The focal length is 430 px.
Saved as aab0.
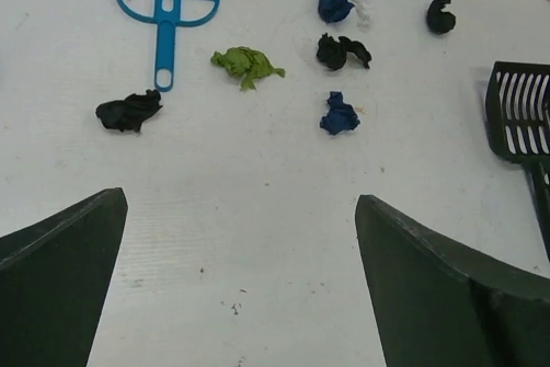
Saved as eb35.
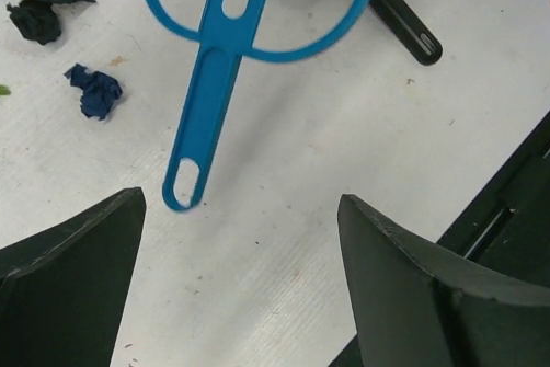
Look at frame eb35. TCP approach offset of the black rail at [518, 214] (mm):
110
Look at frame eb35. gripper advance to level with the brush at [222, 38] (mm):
72
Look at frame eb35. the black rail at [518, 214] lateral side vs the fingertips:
right
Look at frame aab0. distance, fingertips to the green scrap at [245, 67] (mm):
280
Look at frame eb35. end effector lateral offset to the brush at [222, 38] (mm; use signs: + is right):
-9
